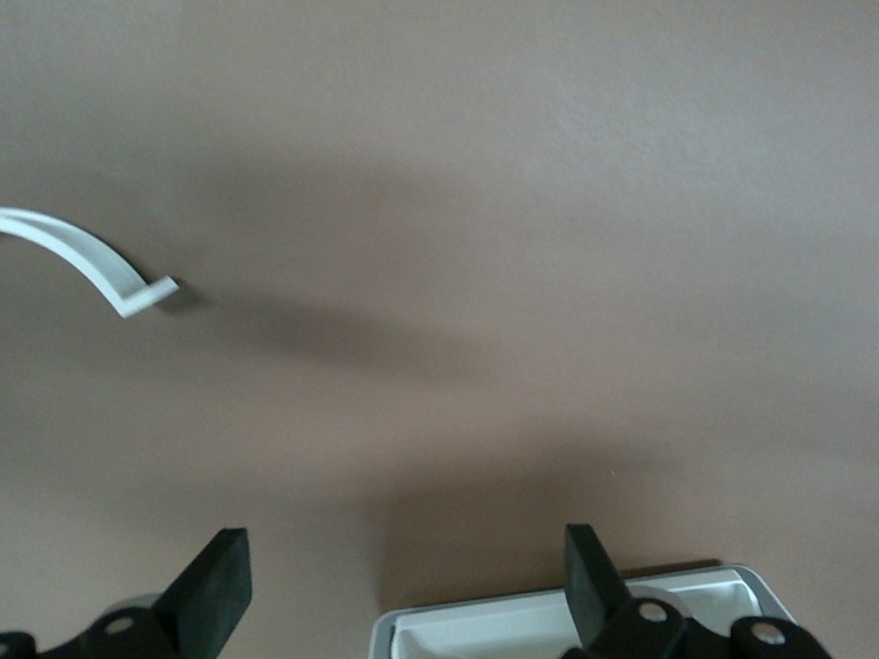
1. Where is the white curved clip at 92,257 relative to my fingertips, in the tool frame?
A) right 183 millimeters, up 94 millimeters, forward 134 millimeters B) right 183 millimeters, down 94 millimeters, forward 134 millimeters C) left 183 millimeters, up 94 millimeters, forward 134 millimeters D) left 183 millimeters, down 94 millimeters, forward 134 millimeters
C
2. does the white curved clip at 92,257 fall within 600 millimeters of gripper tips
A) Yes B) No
A
